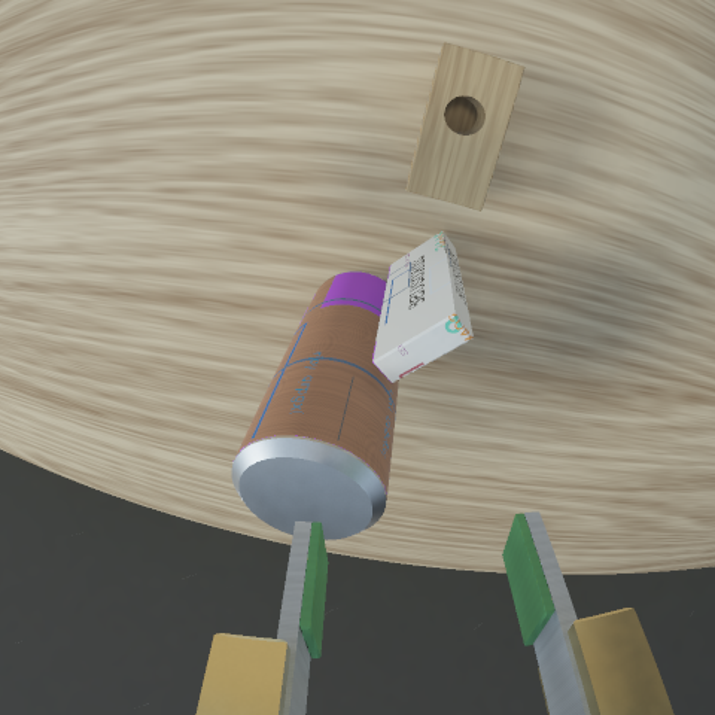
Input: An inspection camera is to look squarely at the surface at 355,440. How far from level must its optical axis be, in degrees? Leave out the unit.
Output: 0
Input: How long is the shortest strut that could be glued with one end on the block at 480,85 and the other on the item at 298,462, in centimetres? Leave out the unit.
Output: 5.6
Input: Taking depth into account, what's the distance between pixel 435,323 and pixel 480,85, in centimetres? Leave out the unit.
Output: 9.3
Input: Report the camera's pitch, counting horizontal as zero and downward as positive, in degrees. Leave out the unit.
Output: 55
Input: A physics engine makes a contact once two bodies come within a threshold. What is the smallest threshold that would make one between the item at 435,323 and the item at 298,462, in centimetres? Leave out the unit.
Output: 0.6
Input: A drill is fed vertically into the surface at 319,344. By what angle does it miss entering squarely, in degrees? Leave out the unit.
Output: 90
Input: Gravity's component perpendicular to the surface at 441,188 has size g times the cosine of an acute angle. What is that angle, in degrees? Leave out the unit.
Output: 0
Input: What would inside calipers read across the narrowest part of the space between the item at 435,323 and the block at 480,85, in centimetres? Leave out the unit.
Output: 2.4
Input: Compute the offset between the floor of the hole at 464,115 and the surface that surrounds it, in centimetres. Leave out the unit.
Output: 2.5
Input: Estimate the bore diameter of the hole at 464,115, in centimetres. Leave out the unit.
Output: 1.6
